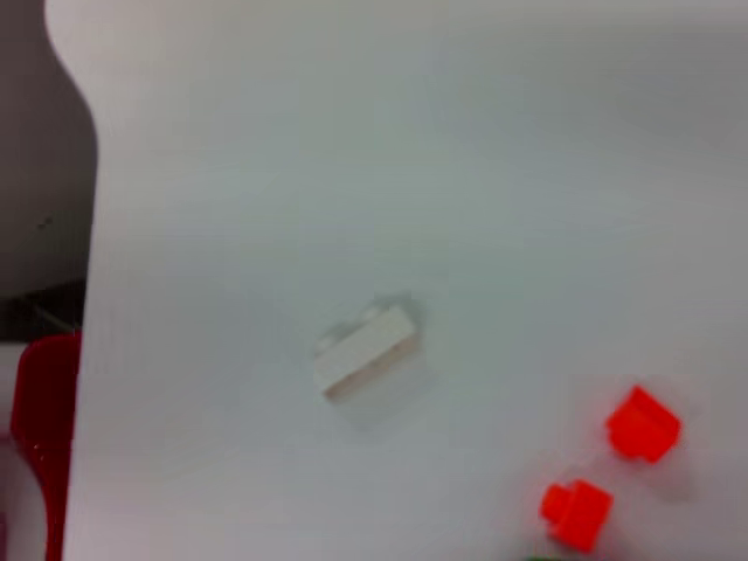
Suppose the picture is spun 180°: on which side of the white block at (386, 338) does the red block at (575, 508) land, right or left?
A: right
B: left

B

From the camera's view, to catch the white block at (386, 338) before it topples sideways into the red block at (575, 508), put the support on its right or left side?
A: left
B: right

B

